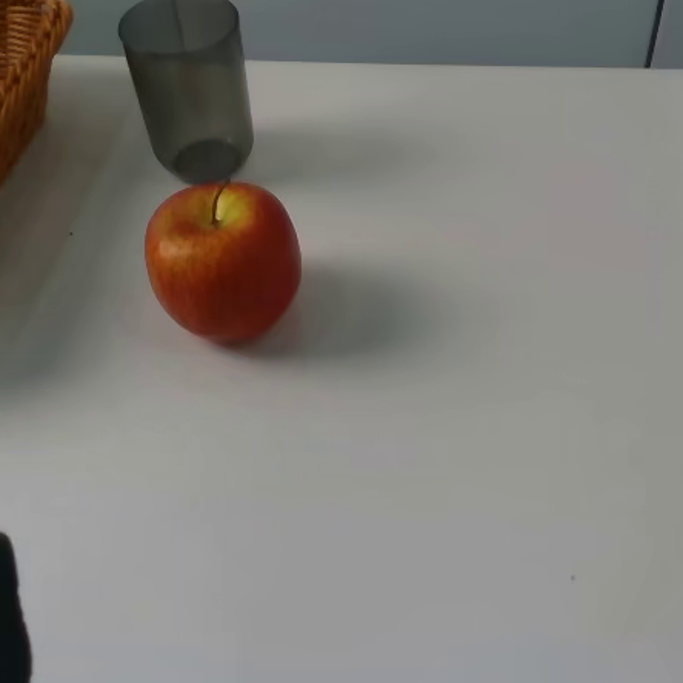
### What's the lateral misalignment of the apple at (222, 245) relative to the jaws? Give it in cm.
About 6.3 centimeters left, I think.

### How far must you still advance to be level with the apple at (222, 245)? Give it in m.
That'd be 0.321 meters.

